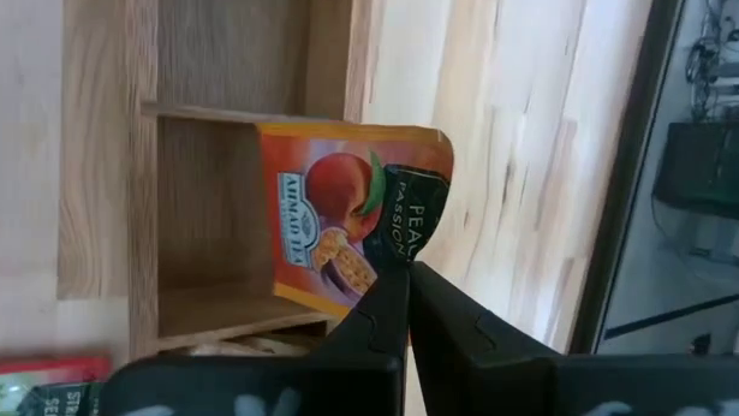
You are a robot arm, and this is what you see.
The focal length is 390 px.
How far are the orange peach sachet seen at (x=343, y=217) and the spot at pixel (x=421, y=203) from each other (cm)? -> 2.5
Depth reading at the orange peach sachet seen at (x=343, y=217) (cm)? -> 11.5
quick check: the spot at pixel (x=153, y=322) or the spot at pixel (x=421, y=203) closer to cam? -> spot at pixel (x=421, y=203)
